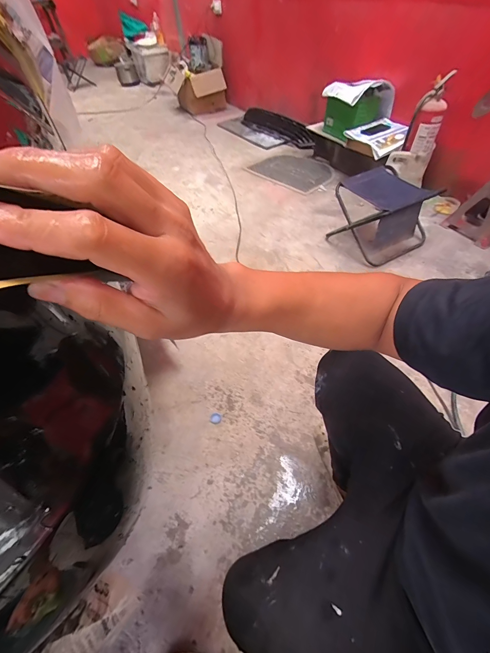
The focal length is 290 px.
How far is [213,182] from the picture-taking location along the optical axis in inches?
77.37

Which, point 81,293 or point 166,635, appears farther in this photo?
point 166,635

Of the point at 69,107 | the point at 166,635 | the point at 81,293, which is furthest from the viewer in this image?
the point at 69,107

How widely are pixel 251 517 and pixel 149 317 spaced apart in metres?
0.746

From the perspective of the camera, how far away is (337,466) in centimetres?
64.8

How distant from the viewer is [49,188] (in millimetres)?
133

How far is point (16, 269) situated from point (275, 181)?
200.2 cm

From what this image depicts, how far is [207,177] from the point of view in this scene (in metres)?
2.006

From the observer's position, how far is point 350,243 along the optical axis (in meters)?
1.419

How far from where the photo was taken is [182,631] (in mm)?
590

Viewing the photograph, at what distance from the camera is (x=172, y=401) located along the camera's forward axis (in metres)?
0.980

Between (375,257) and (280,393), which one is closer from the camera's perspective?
(280,393)

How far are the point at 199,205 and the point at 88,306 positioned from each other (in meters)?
1.751

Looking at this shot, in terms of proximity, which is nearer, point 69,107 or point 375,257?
point 69,107

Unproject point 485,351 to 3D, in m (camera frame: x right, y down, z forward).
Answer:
(0.182, 0.020, 0.213)

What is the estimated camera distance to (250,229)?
162.7 cm

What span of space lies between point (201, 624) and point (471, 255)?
1661 mm

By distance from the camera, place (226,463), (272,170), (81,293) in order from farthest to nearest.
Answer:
(272,170) → (226,463) → (81,293)

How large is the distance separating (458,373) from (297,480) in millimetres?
665

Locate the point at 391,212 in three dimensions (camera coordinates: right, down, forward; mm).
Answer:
(567, -435, 1146)

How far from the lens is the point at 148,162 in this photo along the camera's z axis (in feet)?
6.738

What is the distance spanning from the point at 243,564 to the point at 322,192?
1.834 meters

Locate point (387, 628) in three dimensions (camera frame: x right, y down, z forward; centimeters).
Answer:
(19.1, 40.3, 35.2)
